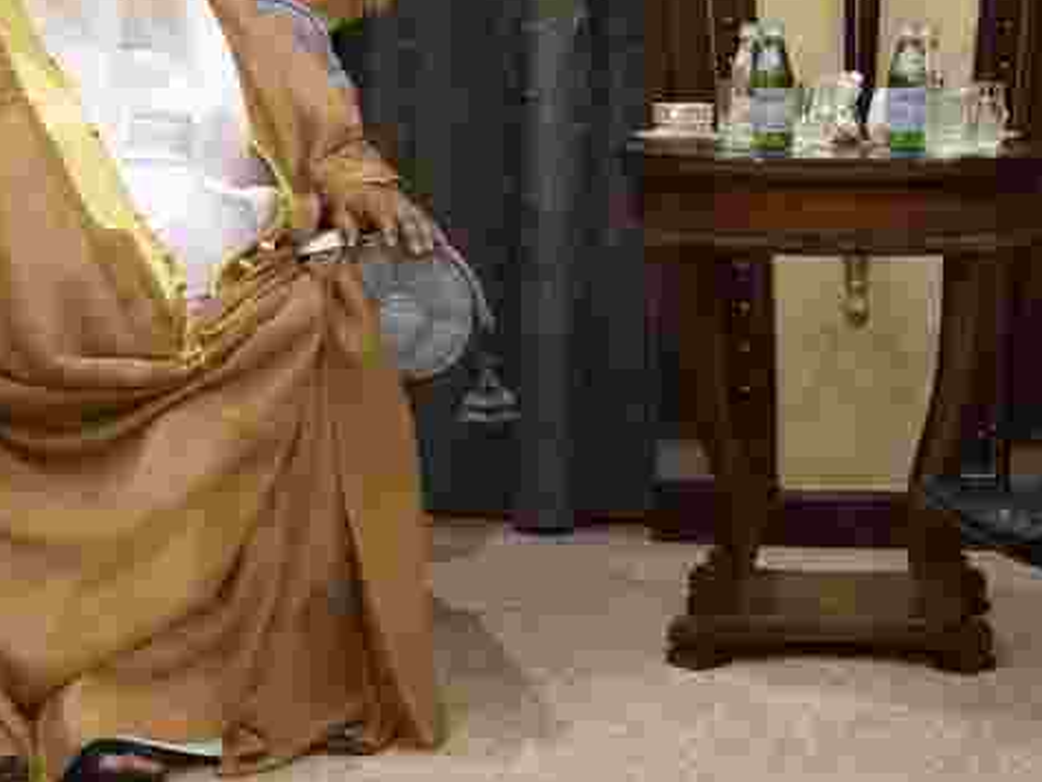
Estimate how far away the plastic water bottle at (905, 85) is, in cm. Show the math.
Edges: (912, 29), (901, 155)
Actual span ≈ 18.3 cm
Apparent span = √((912 − 901)² + (155 − 29)²) = 126 px
Focal length ≈ 2780 px
Distance from the camera = focal length × actual span / apparent span = 2780 × 18.3 / 126 = 403.8 cm
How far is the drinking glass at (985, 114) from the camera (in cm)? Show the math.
Edges: (984, 81), (990, 155)
Actual span ≈ 11.0 cm
Apparent span = √((990 − 984)² + (155 − 81)²) = 74 px
Distance from the camera = focal length × actual span / apparent span = 2780 × 11.0 / 74 = 413.2 cm
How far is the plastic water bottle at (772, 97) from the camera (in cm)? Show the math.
Edges: (772, 25), (772, 155)
Actual span ≈ 18.9 cm
Apparent span = 155 − 25 = 130 px
Distance from the camera = focal length × actual span / apparent span = 2780 × 18.9 / 130 = 404.2 cm
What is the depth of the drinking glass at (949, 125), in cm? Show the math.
Edges: (946, 85), (946, 157)
Actual span ≈ 10.5 cm
Apparent span = 157 − 85 = 72 px
Distance from the camera = focal length × actual span / apparent span = 2780 × 10.5 / 72 = 405.4 cm
